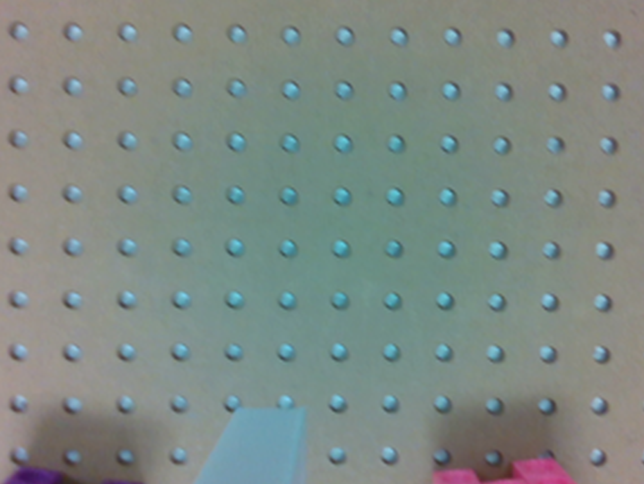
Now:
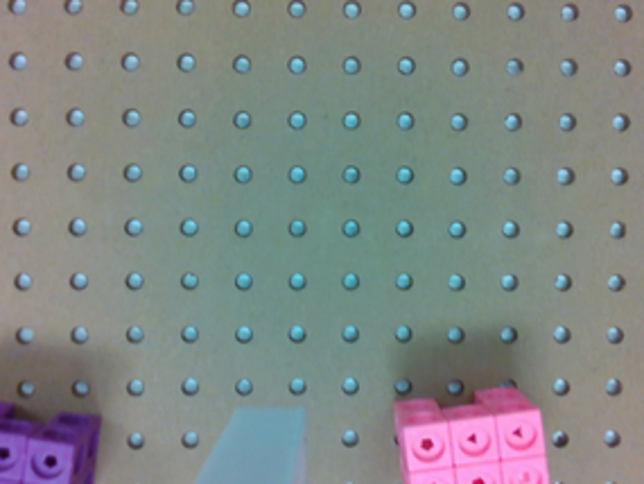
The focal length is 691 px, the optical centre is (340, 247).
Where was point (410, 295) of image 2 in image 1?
[449, 366]
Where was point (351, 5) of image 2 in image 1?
[393, 83]
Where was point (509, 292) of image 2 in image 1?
[548, 364]
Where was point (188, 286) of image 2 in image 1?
[232, 356]
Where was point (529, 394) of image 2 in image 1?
[566, 465]
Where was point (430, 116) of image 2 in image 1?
[470, 191]
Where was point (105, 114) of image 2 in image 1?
[152, 189]
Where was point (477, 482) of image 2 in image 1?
out of view
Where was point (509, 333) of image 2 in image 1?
[547, 404]
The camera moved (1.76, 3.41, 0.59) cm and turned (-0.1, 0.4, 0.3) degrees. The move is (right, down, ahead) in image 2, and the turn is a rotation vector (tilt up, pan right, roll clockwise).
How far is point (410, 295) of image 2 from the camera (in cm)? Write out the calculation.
Same point in image 1: (449, 366)
Lens distortion: small
Without the rotation = (449, 366) rotated by (0.1, -0.4, -0.3) degrees = (445, 364)
Parallax in y = 364 − 295 = 69 px
Pixels from centre = 364 − 247 = 117 px
Depth = (focal length × move down − pixels from centre × move ahead) / parallax = (691 × 3.41 − 117 × 0.59) / 69 = (2356.31 − 69.03) / 69 = 2287.28 / 69 = 33.1 cm
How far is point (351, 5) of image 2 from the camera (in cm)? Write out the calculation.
Same point in image 1: (393, 83)
Lens distortion: small
Without the rotation = (393, 83) rotated by (0.1, -0.4, -0.3) degrees = (387, 82)
Parallax in y = 82 − 5 = 77 px
Pixels from centre = 82 − 247 = -165 px
Depth = (focal length × move down − pixels from centre × move ahead) / parallax = (691 × 3.41 − (-165) × 0.59) / 77 = (2356.31 − (-97.35)) / 77 = 2453.66 / 77 = 31.9 cm
